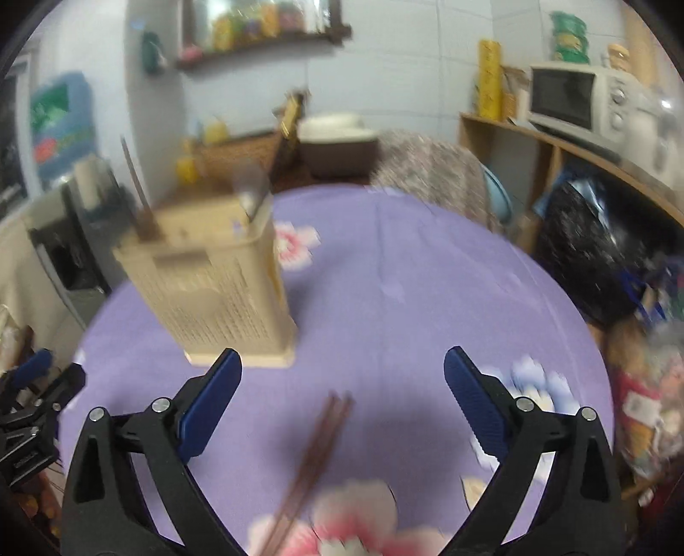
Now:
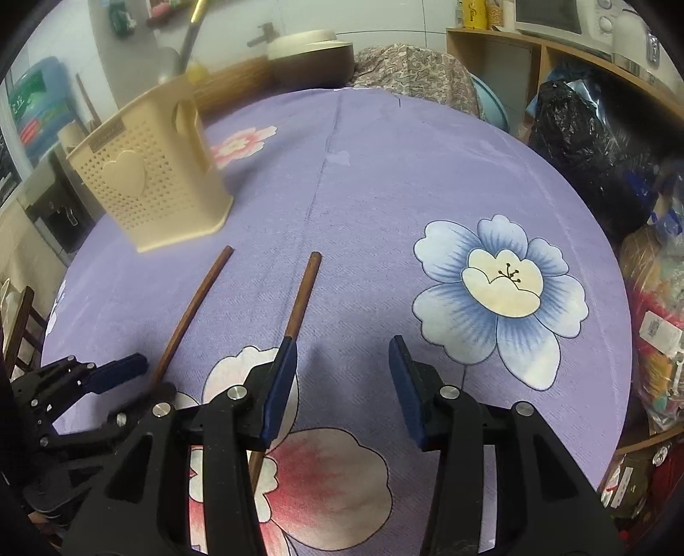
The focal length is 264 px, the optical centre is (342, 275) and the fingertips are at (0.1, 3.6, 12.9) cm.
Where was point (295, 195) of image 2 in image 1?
[361, 334]
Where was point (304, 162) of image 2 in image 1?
[360, 291]
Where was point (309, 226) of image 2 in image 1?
[383, 375]
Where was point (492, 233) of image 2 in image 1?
[521, 373]
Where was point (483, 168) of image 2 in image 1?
[512, 306]
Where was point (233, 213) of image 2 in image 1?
[301, 346]
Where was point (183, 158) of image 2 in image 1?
[267, 296]
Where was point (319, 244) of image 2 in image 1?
[396, 394]
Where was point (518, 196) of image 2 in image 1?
[539, 334]
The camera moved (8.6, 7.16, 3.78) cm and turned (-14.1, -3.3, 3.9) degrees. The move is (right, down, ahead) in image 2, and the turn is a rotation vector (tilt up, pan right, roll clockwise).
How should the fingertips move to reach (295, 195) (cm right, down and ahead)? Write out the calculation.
Match in image 1: (361, 334)
Lens distortion: small
With the camera's turn undone = (361, 334) rotated by (14.1, 3.3, -3.9) degrees = (378, 266)
Shift in x = 378 − 295 = 83 px
Pixels from centre = 378 − 342 = 36 px
Depth = (focal length × move right − pixels from centre × move ahead) / shift = (264 × 8.6 − 36 × 3.78) / 83 = (2270.4 − 136.08) / 83 = 2134.32 / 83 = 25.7 cm
Right of the camera ≈ -4.8 cm
Down from the camera ≈ -8.2 cm
Offset = (right, down, depth) − fingertips = (-4.8, -8.2, 25.7) − (0.1, 3.6, 12.9) = (-4.9, -11.8, 12.8) cm
Between the fingers? no
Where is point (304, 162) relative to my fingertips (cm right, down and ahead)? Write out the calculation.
Match in image 1: (360, 291)
Lens distortion: small
With the camera's turn undone = (360, 291) rotated by (14.1, 3.3, -3.9) degrees = (375, 224)
Shift in x = 375 − 304 = 71 px
Pixels from centre = 375 − 342 = 33 px
Depth = (focal length × move right − pixels from centre × move ahead) / shift = (264 × 8.6 − 33 × 3.78) / 71 = (2270.4 − 124.74) / 71 = 2145.66 / 71 = 30.2 cm
Right of the camera ≈ -4.7 cm
Down from the camera ≈ -14.0 cm
Offset = (right, down, depth) − fingertips = (-4.7, -14.0, 30.2) − (0.1, 3.6, 12.9) = (-4.8, -17.6, 17.3) cm
Between the fingers? no
